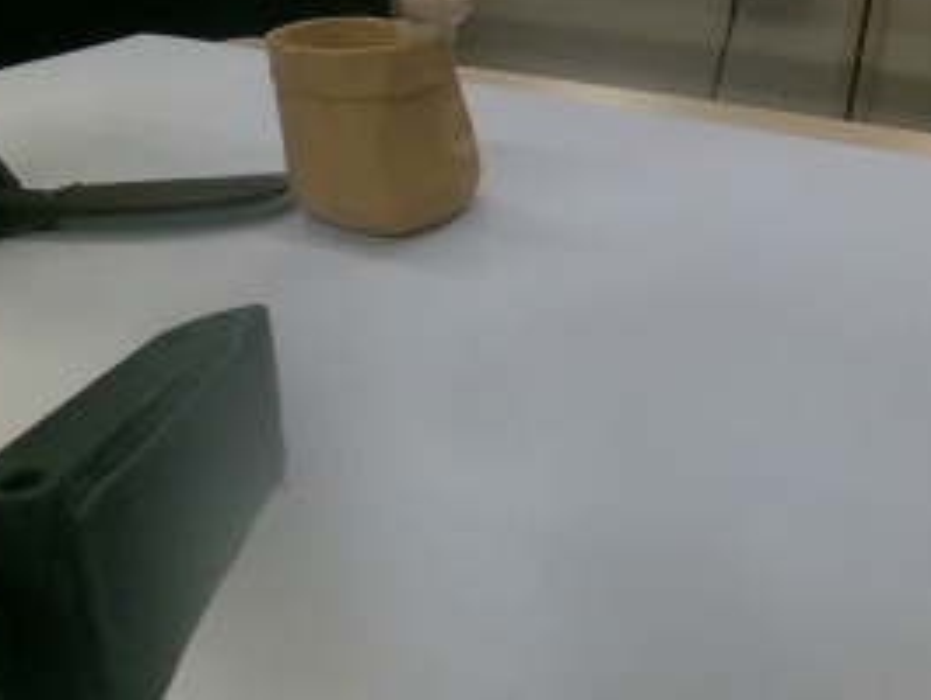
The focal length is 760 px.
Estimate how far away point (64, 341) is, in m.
0.26
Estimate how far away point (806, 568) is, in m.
0.18
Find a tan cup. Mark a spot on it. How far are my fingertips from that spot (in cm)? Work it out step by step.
Where the fingertips would meet: at (636, 323), depth ≈ 11.2 cm
Tan cup: at (372, 113), depth ≈ 29.6 cm
Forward = object depth − fingertip depth = 29.6 − 11.2 = 18.4 cm
Right of the fingertips ≈ -8.8 cm
Down from the fingertips ≈ -7.1 cm
Total distance = √(forward² + right² + down²) = √(18.4² + (-8.8)² + (-7.1)²) = 21.6 cm
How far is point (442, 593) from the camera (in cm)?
17.2
